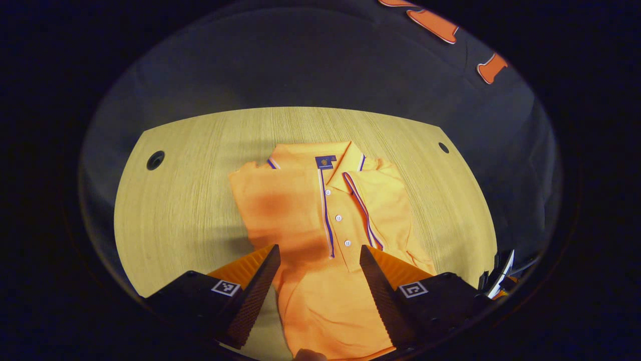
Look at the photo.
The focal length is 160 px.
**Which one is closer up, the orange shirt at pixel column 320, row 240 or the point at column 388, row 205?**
the orange shirt at pixel column 320, row 240

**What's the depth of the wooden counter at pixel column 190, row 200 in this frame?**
0.192 meters

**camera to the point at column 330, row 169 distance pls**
0.270 meters

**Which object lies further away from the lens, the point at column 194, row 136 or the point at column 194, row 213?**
the point at column 194, row 136

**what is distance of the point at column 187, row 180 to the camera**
0.207 meters

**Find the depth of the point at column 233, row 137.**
0.274 meters

